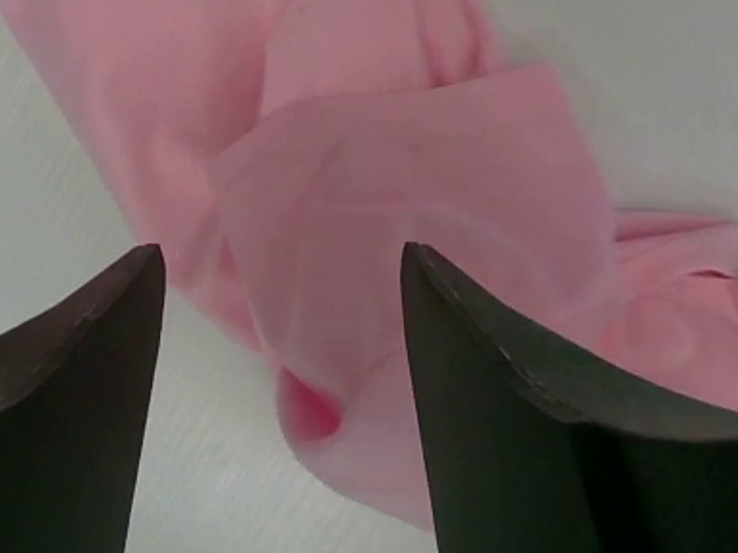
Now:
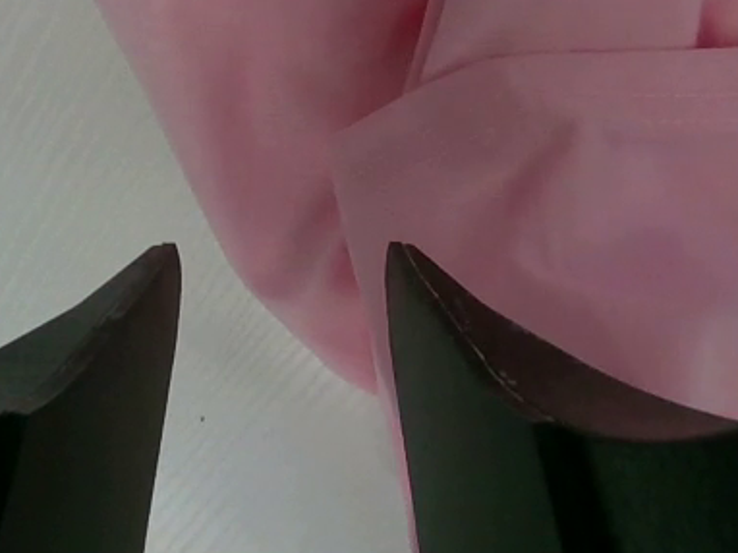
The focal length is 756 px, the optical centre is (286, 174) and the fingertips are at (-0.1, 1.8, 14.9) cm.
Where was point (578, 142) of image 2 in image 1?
[366, 149]
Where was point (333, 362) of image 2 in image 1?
[226, 330]
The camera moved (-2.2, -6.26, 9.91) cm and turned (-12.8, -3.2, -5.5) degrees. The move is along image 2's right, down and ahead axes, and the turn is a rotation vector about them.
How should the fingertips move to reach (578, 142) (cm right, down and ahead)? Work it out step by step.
Match in image 1: (366, 149)
Lens distortion: small
Corrected for the turn = (366, 149) rotated by (12.8, 3.2, 5.5) degrees = (423, -15)
Shift in y = -15 − 142 = -157 px
Pixels from centre = -15 − 174 = -189 px
Depth = (focal length × move down − pixels from centre × move ahead) / shift = (756 × (-6.26) − (-189) × 9.91) / (-157) = (-4732.56 − (-1872.99)) / (-157) = -2859.57 / (-157) = 18.2 cm
Right of the camera = (x − centre x) × depth / focal length = (578 − 286) × 18.2 / 756 = 7.0 cm
Down from the camera = (y − centre y) × depth / focal length = (142 − 174) × 18.2 / 756 = -0.8 cm
From the fingertips = (right, down, depth) − fingertips = (7.0, -0.8, 18.2) − (-0.1, 1.8, 14.9) = (7.1, -2.6, 3.3) cm
Would the fingertips close on that exact spot? no
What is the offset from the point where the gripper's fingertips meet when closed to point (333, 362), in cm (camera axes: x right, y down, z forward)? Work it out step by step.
Match in image 1: (226, 330)
Lens distortion: small
Corrected for the turn = (226, 330) rotated by (12.8, 3.2, 5.5) degrees = (263, 155)
Shift in y = 155 − 362 = -207 px
Pixels from centre = 155 − 174 = -19 px
Depth = (focal length × move down − pixels from centre × move ahead) / shift = (756 × (-6.26) − (-19) × 9.91) / (-207) = (-4732.56 − (-188.29)) / (-207) = -4544.27 / (-207) = 22.0 cm
Right of the camera = (x − centre x) × depth / focal length = (333 − 286) × 22.0 / 756 = 1.4 cm
Down from the camera = (y − centre y) × depth / focal length = (362 − 174) × 22.0 / 756 = 5.5 cm
From the fingertips = (right, down, depth) − fingertips = (1.4, 5.5, 22.0) − (-0.1, 1.8, 14.9) = (1.5, 3.7, 7.1) cm
Would the fingertips close on that exact spot? no
